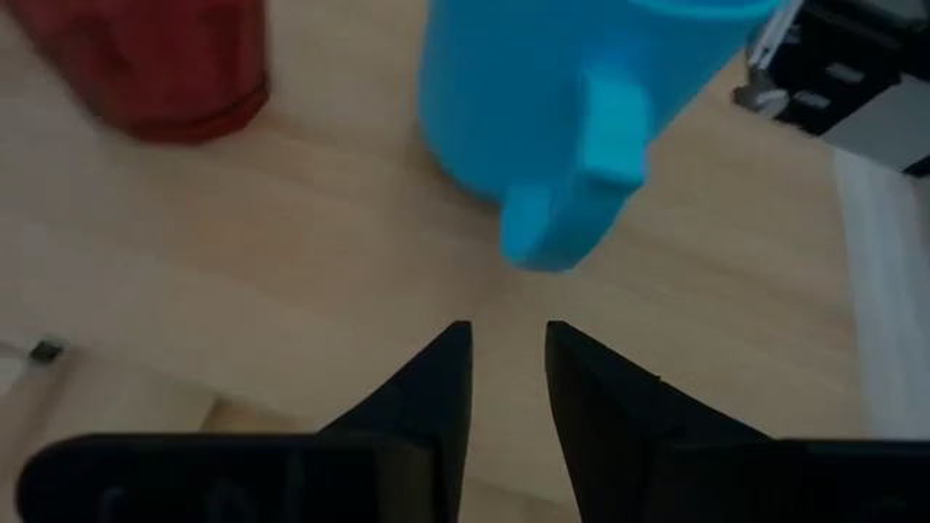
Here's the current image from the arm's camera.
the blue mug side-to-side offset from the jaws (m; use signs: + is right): 0.010
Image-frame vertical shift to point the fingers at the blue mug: up
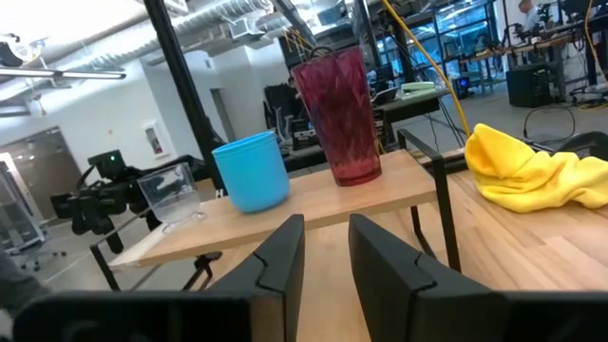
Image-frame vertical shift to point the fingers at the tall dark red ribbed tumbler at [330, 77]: up
